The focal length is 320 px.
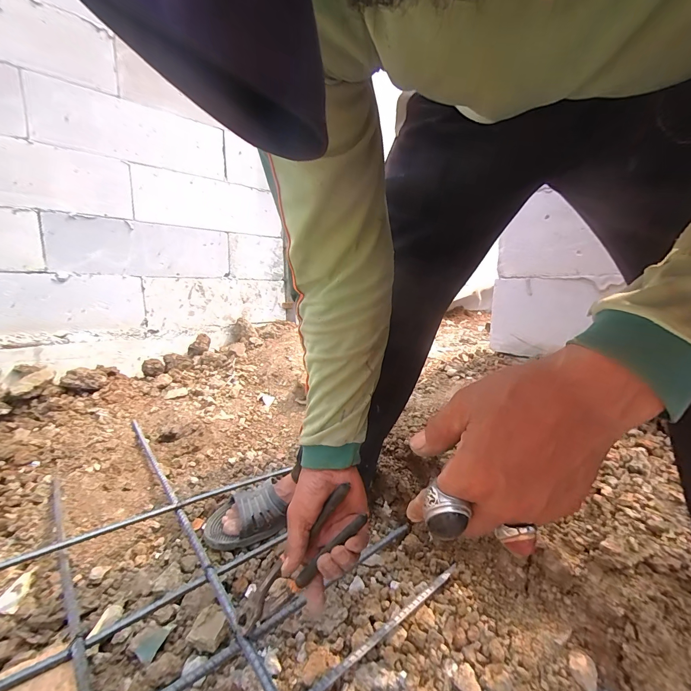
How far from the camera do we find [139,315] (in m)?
1.208

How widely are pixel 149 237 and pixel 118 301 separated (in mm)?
276

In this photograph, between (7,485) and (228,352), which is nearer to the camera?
(7,485)

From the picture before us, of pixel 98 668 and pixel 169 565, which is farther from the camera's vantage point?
pixel 169 565

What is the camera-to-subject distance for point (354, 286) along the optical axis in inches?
13.80

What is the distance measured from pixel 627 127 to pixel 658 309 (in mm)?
252

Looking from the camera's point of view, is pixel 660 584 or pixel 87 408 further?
pixel 87 408

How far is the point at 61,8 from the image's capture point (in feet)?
3.321

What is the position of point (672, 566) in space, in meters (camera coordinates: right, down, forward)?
(0.396, 0.268, 0.392)

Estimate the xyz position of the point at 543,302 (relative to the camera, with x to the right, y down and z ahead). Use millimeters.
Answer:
(481, -106, 788)

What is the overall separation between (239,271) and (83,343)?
24.60 inches

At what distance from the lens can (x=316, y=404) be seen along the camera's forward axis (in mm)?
392

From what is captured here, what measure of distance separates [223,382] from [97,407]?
1.150ft

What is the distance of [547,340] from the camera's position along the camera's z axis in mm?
779

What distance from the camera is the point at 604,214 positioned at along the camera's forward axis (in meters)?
0.367

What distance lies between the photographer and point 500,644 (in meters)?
0.423

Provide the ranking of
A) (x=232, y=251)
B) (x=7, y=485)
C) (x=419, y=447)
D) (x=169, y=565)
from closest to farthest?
(x=419, y=447) → (x=169, y=565) → (x=7, y=485) → (x=232, y=251)

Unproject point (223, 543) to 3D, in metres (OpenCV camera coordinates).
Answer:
(-0.210, 0.341, 0.558)

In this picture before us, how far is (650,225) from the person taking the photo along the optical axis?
1.102 ft

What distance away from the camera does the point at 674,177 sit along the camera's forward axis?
301mm

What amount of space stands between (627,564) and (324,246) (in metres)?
0.535

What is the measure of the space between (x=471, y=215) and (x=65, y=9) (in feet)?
4.871

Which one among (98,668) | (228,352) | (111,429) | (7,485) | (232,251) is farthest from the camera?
(232,251)
